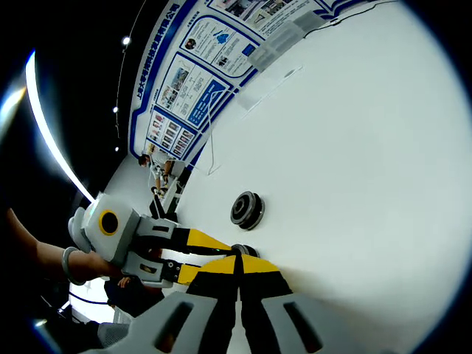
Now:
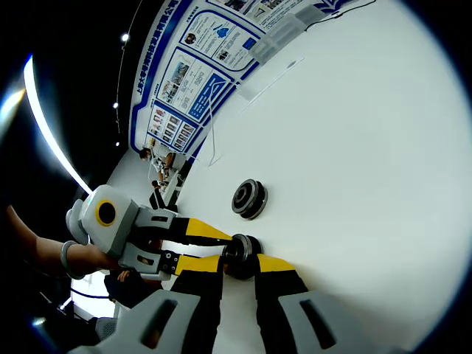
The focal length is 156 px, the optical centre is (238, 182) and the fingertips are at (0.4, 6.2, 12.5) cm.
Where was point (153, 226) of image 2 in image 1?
[155, 236]
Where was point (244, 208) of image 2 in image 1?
[242, 219]
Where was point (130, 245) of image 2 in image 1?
[133, 254]
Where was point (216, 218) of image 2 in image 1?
[215, 228]
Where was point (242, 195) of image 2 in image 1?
[240, 207]
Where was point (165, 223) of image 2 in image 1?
[166, 233]
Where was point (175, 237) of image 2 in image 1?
[175, 247]
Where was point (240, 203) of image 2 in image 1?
[239, 215]
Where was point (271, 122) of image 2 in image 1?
[268, 132]
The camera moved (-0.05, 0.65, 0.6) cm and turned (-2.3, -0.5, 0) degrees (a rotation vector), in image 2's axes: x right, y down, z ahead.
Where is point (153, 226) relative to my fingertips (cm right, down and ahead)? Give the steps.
Match in image 1: (155, 236)
Lens distortion: too large to triangulate
Depth ~ 14.9 cm
Right of the camera ~ -9.4 cm
Down from the camera ~ 4.9 cm
Offset = (right, down, depth) - fingertips = (-9.4, 4.9, 14.9) - (0.4, 6.2, 12.5) = (-9.8, -1.3, 2.4) cm
Is that point where the fingertips would close? no
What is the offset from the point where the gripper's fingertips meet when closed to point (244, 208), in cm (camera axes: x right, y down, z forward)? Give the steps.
Match in image 1: (242, 219)
Lens distortion: small
With the camera's turn undone = (242, 219) rotated by (2.3, 0.5, 0) degrees = (243, 212)
Disparity in y = 212 - 208 = 4 px, too small to triangulate
Depth ~ 15.8 cm
Right of the camera = (x - centre x) * depth / focal length = (244 - 238) * 15.8 / 156 = 0.6 cm
Down from the camera = (y - centre y) * depth / focal length = (208 - 182) * 15.8 / 156 = 2.6 cm
Offset = (right, down, depth) - fingertips = (0.6, 2.6, 15.8) - (0.4, 6.2, 12.5) = (0.2, -3.6, 3.3) cm
Is that point where the fingertips would close? no
